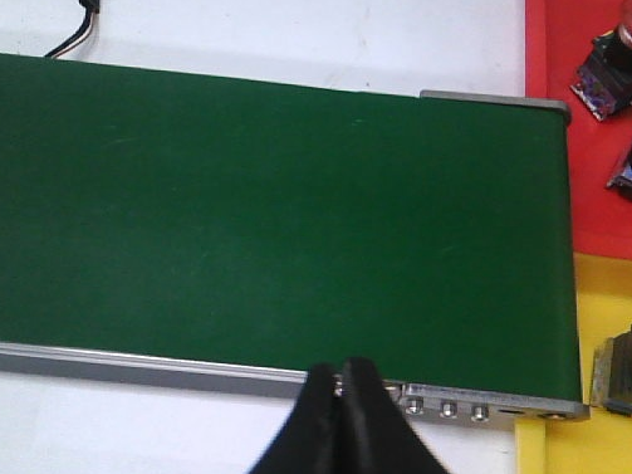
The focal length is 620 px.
From where this photo was taken, how far away is pixel [582, 463]? Answer in centimetres. A rough figure will do. Don't use digits. -> thirty-two centimetres
Please tell me the depth of pixel [215, 59] as seen from the camera. Answer in centimetres. A rough figure will do. Don't use digits. -> forty-two centimetres
How far away does pixel [468, 133] sit from the point where this was shot? Answer in centimetres. A rough figure will do. Don't use digits. -> thirty-two centimetres
Is the camera more than 16 centimetres away from pixel [617, 237]? Write 1 for yes and 0 for no. -> 1
Work out how far pixel [499, 407] is from the camera's viewpoint. Answer in centimetres. A rough figure will do. Don't use digits. -> twenty-seven centimetres
What is the true 3D distance from pixel [582, 463] to pixel [601, 30]? Answer in centimetres. A rough figure will do. Don't use digits. -> twenty-nine centimetres
Compute the depth of pixel [601, 30] in camera coordinates. Answer in centimetres. A rough figure will do. Don't use digits. -> forty-three centimetres
